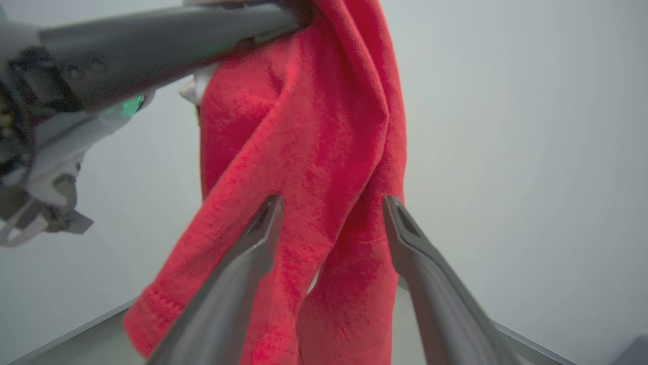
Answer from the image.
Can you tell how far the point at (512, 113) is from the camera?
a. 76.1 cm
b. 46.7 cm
b
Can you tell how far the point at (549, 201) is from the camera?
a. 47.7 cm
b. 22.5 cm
a
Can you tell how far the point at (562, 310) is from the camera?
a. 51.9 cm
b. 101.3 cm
a
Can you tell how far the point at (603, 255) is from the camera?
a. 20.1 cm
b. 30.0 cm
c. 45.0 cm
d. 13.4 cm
c
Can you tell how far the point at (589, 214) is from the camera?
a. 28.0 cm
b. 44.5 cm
b
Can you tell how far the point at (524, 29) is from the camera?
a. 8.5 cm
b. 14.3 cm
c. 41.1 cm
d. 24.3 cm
c
